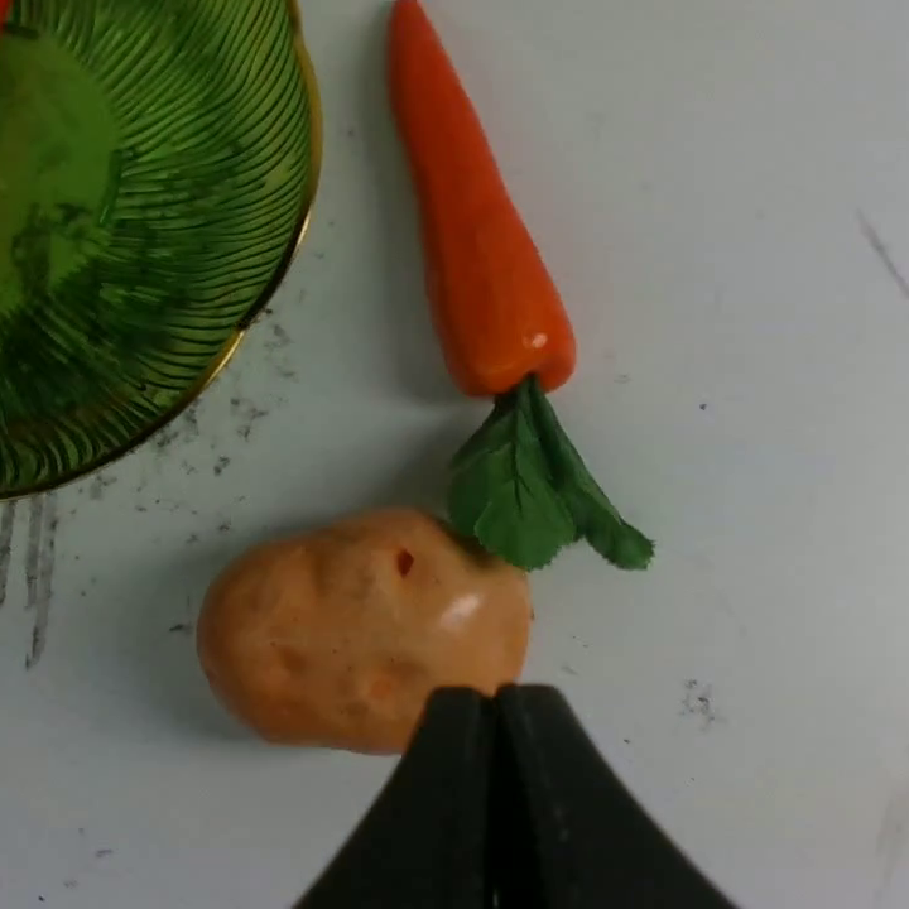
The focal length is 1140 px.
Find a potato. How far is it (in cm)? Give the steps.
Position in the image: (361, 614)
Edges: (211, 686), (527, 587)
Size in the image = sqrt((527 - 211)^2 + (686 - 587)^2) = 331 px
Real size: about 9.1 cm
Distance from the camera = focal length * real size / size in the image = 1140 * 9.1 / 331 = 31.3 cm
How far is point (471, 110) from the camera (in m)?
0.367
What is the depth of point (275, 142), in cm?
36.9
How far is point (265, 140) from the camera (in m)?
0.374
